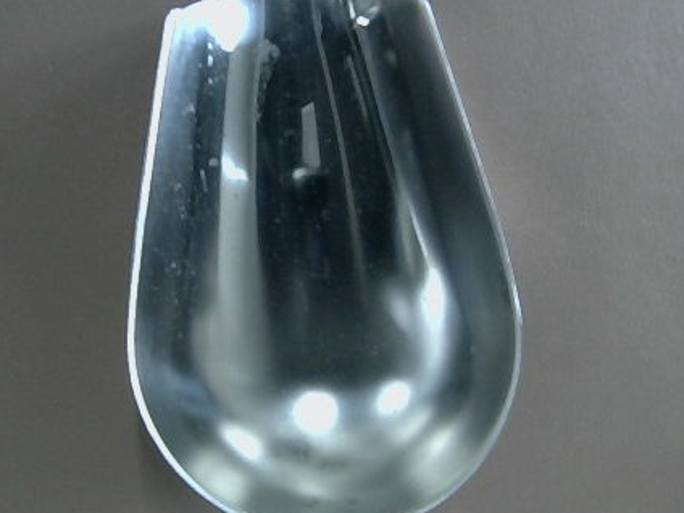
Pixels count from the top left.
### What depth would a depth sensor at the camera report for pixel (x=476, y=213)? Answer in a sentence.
The estimated depth of pixel (x=476, y=213) from the camera is 23.0cm.

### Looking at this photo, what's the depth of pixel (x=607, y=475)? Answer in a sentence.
The distance from the camera to pixel (x=607, y=475) is 24.2cm.

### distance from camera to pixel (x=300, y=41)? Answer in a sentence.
Pixel (x=300, y=41) is at a depth of 21.7cm.

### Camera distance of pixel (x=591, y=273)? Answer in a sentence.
Seen from the camera, pixel (x=591, y=273) lies at a depth of 23.7cm.

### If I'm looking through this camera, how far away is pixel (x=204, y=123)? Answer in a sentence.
From the viewpoint of this photo, pixel (x=204, y=123) is 21.6cm away.

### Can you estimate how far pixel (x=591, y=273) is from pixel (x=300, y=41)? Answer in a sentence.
A string stretched from pixel (x=300, y=41) to pixel (x=591, y=273) would measure 11.3cm.

